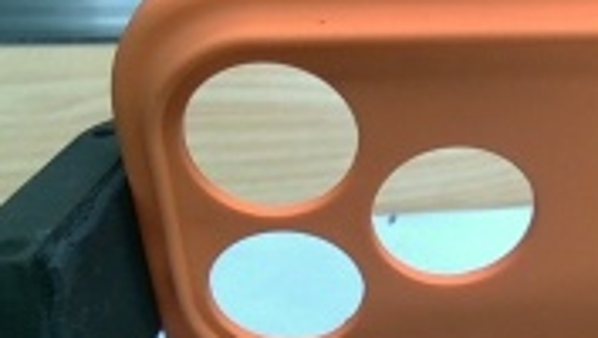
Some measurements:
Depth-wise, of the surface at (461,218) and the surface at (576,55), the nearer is the surface at (576,55).
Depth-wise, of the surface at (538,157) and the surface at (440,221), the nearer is the surface at (538,157).
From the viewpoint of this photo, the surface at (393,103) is 0.063 m away.
